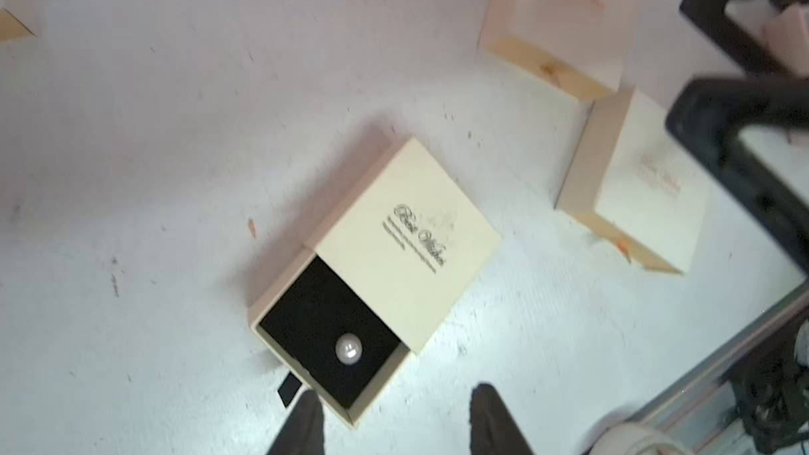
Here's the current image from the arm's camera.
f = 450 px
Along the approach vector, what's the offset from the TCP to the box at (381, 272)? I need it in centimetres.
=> 12.1 centimetres
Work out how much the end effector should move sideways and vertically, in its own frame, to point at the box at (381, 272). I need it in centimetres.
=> 0.4 centimetres left / 6.4 centimetres down
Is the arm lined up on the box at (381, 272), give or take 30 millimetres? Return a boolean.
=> false
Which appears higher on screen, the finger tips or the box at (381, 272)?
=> the box at (381, 272)
